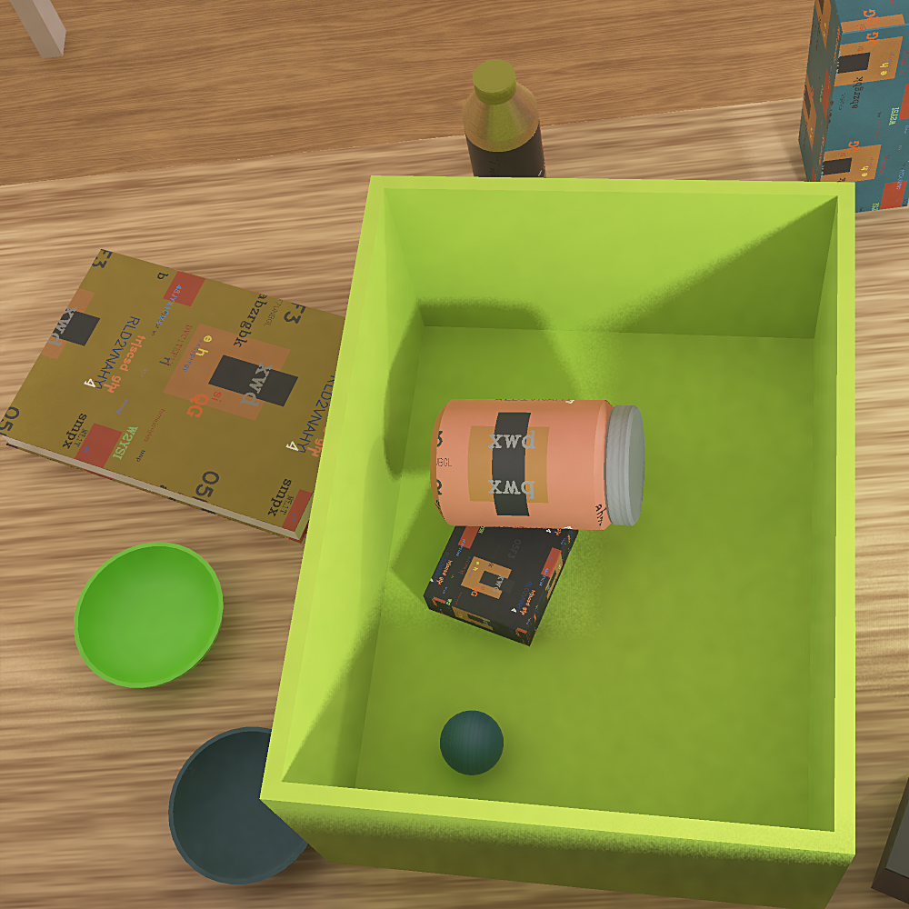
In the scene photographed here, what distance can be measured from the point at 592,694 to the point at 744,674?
97mm

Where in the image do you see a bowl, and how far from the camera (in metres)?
(230, 812), 0.917 metres

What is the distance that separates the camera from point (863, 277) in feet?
3.391

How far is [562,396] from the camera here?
3.347 feet

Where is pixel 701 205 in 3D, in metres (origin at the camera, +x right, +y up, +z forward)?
(0.153, 0.154, 0.891)

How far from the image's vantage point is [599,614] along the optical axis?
94.4cm

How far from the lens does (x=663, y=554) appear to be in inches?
37.65

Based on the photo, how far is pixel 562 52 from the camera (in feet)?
7.242

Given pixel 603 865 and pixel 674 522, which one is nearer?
pixel 603 865

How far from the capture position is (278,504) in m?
0.992

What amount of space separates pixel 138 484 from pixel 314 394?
0.142 m

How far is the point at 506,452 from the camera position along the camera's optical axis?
87.5 centimetres

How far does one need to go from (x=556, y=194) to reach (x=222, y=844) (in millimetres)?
459

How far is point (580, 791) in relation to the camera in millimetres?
894

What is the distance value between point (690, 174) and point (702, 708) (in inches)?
16.49

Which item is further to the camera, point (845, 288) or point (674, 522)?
point (674, 522)

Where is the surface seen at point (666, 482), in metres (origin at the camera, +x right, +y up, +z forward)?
(0.145, -0.019, 0.979)

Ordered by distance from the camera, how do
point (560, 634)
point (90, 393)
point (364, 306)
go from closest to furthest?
point (364, 306) < point (560, 634) < point (90, 393)
